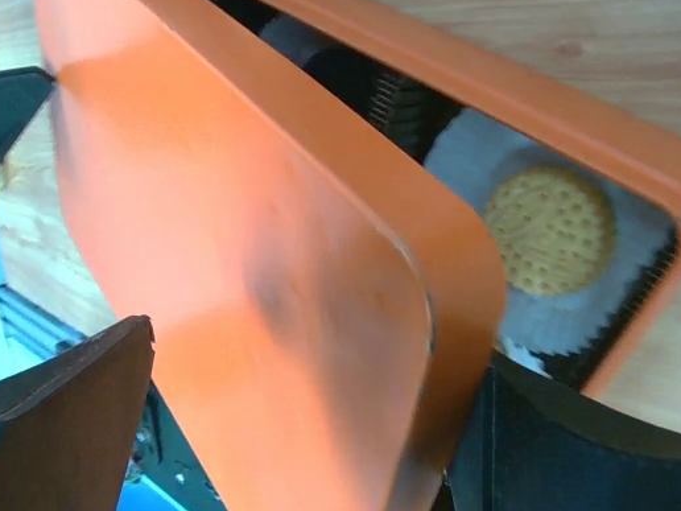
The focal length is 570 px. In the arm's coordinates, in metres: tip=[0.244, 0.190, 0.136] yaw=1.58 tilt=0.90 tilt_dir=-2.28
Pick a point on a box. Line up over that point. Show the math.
Box: pixel (602, 139)
Spot straight below the gripper: (287, 330)
Offset right in the image ~ 0.048 m
Offset up in the image ~ 0.048 m
Image right, in the arm's axes = (cos(yaw), sin(yaw)) = (cos(1.58), sin(1.58)) = (-0.009, 1.000)
Image up, in the arm's axes = (-sin(yaw), cos(yaw)) = (-1.000, -0.009)
Move = offset right * image right + offset up * image up = 0.048 * (-0.009, 1.000) + 0.048 * (-1.000, -0.009) = (-0.048, 0.048) m
Target = tip + move = (0.244, 0.190) + (-0.048, 0.048) = (0.196, 0.238) m
Distance to move = sqrt((-0.048)**2 + 0.048**2) = 0.068 m
Lined up to begin with (within 0.02 m)? 0.068 >= 0.02, so no
